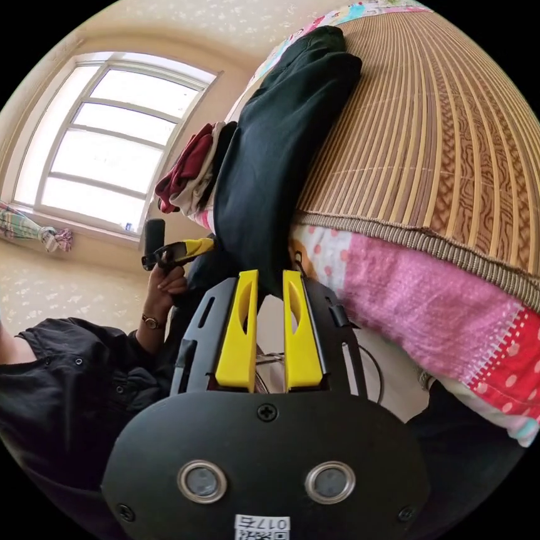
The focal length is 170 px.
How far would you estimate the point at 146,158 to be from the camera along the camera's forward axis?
1.206 m

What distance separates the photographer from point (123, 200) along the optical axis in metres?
1.230

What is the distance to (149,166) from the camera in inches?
49.16

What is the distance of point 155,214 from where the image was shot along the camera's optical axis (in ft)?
4.307

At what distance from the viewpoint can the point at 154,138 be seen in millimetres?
1167

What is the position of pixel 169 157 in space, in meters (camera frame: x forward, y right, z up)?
(1.173, -0.843, 0.959)

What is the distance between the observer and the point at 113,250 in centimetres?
123.0

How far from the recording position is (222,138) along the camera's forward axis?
0.468m

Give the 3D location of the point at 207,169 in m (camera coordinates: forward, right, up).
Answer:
(0.492, -0.200, 0.323)

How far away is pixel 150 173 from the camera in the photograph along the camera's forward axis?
1279 millimetres

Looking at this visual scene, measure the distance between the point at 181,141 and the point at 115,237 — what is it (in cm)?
100.5

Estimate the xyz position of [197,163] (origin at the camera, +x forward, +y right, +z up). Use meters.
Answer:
(0.464, -0.225, 0.331)

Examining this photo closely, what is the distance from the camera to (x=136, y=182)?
1243 mm
